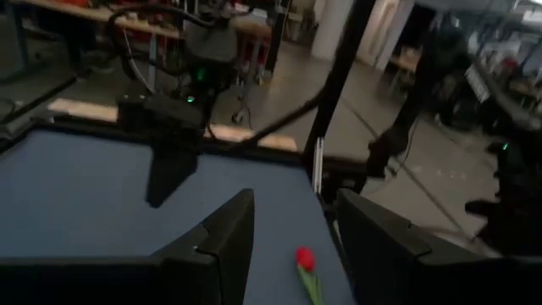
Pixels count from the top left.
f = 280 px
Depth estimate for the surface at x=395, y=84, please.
The depth is 541.6 cm.
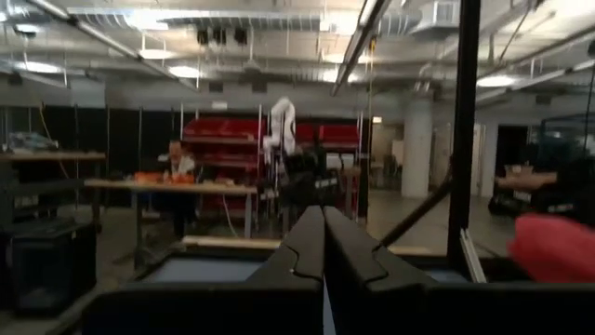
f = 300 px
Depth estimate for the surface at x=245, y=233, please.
The depth is 324.3 cm.
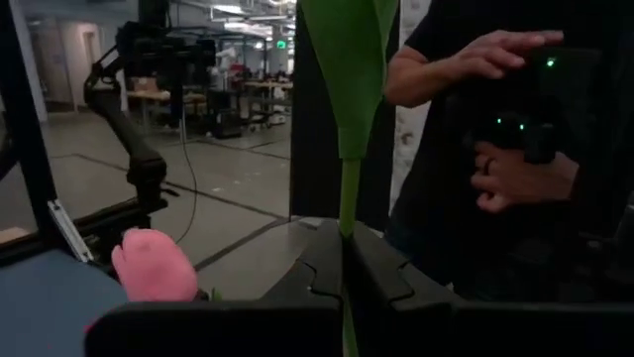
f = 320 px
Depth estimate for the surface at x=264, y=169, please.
The depth is 389.3 cm.
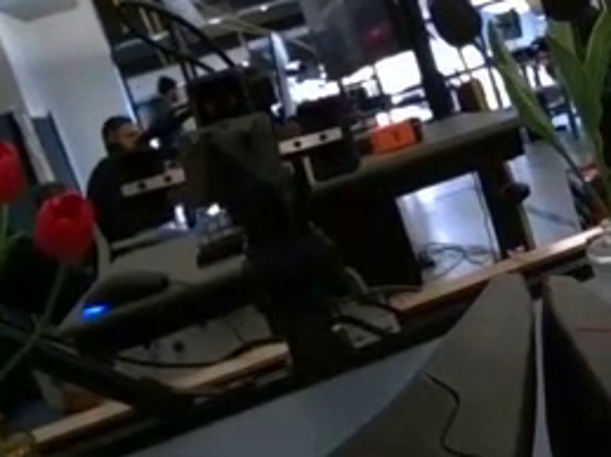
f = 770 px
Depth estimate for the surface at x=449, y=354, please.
The depth is 7.9 cm.
